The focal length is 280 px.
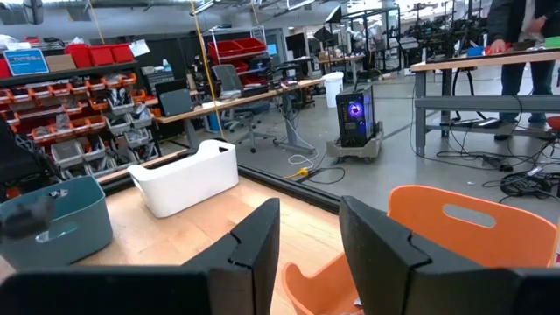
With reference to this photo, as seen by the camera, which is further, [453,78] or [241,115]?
[241,115]

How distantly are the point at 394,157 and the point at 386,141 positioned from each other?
0.52 metres

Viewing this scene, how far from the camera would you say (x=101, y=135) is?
2644 mm

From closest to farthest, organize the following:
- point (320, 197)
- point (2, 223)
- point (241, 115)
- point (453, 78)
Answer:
point (2, 223)
point (320, 197)
point (453, 78)
point (241, 115)

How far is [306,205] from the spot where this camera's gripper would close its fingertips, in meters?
0.38

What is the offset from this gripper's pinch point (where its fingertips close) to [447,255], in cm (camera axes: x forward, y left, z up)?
(-4.8, -2.6, -0.2)

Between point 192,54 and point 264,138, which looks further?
point 192,54

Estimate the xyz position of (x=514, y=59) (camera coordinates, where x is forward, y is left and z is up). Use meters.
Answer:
(1.621, -1.349, 0.584)

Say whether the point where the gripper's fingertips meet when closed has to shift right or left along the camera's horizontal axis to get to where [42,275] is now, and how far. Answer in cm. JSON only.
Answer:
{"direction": "left", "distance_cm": 4.0}

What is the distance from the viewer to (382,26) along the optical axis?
4.88m

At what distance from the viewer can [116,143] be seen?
2677 millimetres

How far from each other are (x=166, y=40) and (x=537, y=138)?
4.99 meters

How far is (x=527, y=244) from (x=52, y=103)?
2.95 metres

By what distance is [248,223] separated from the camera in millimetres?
79

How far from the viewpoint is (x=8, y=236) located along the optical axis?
28.4 cm

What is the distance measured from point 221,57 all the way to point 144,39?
1.24 m

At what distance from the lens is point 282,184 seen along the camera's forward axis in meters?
0.55

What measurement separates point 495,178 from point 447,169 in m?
0.34

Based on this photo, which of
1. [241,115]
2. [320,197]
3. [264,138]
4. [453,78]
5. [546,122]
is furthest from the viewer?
[241,115]

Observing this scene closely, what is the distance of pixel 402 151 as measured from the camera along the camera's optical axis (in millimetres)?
2840

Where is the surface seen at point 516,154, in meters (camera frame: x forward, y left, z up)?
(2.258, -1.893, 0.045)

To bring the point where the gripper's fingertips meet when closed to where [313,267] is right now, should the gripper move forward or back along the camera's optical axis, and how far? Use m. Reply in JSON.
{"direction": "forward", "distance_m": 0.230}

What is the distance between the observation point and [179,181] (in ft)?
1.70

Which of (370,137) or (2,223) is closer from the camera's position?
(2,223)

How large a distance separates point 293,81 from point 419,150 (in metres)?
1.51

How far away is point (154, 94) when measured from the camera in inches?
116.49

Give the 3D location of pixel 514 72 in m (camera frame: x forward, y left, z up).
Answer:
(2.278, -1.888, 0.714)
